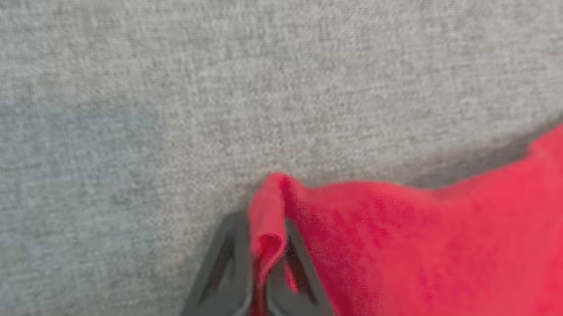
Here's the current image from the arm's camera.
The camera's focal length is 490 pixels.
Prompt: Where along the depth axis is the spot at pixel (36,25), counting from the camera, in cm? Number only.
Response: 9.0

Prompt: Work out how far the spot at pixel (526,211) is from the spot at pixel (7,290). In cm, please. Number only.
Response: 10.9

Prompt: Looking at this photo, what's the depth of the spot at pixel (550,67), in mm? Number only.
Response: 120

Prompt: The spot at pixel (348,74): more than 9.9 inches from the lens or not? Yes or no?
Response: No

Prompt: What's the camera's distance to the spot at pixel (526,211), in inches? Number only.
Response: 4.4

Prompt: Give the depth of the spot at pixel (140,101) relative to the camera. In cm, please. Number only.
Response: 9.4

